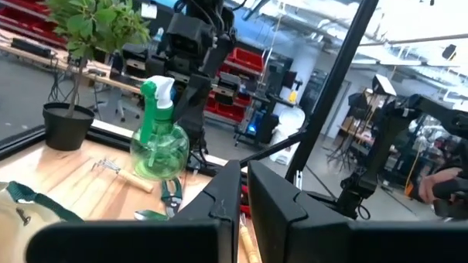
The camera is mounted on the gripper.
Query: Is the green spray bottle to the right or left of the gripper in the image?
Result: Left.
Query: For a robot that picked up the green spray bottle, which way would it carry it to reach the bag @ (15, 211), left or right in the frame?
Result: Left.
Query: Toward the bag @ (15, 211) in the image: is the green spray bottle moved up or down?
Result: Down.
